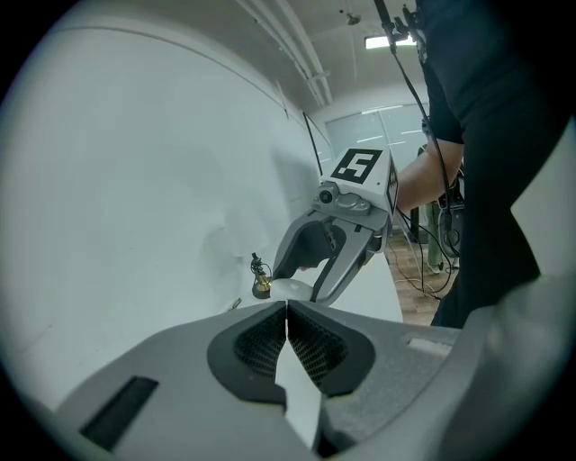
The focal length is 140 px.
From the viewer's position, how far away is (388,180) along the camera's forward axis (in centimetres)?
11.7

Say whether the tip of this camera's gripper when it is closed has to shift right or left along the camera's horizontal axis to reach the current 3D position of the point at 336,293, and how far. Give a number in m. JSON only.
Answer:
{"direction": "right", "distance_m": 0.038}

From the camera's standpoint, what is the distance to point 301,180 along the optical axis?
55.99 inches

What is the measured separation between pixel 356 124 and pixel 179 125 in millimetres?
2932

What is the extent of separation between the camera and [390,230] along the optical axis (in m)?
0.15

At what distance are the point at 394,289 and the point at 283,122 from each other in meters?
1.66

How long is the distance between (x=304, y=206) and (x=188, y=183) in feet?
3.65

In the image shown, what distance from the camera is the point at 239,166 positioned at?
66.2 cm

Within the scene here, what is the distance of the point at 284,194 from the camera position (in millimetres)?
1054

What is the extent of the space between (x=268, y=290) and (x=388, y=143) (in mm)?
3055

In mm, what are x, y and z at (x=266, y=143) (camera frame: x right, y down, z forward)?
(-160, -661, 919)

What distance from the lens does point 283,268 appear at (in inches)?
6.44

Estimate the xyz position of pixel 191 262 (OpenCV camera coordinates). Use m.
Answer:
(-0.334, 0.109, 0.406)

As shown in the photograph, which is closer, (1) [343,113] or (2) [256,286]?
(2) [256,286]

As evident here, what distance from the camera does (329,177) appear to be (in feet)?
0.54

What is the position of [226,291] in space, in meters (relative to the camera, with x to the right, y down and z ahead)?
(-0.255, 0.250, 0.508)

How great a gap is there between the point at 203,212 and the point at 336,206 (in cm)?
49.5

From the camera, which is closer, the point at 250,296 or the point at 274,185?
the point at 250,296

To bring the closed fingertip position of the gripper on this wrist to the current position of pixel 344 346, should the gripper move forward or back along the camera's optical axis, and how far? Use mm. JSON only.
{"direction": "back", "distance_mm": 65}

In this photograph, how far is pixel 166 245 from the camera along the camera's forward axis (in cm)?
34.0

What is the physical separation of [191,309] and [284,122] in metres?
1.77

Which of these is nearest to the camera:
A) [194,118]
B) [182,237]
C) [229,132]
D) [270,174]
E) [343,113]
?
[182,237]

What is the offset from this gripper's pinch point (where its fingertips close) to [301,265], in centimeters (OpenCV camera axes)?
(1.2, -0.4, 8.1)

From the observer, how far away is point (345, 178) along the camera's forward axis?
0.15 meters

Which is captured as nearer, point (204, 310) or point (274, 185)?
point (204, 310)

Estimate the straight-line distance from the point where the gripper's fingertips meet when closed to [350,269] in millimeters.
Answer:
56

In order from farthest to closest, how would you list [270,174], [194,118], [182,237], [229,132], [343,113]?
[343,113], [270,174], [229,132], [194,118], [182,237]
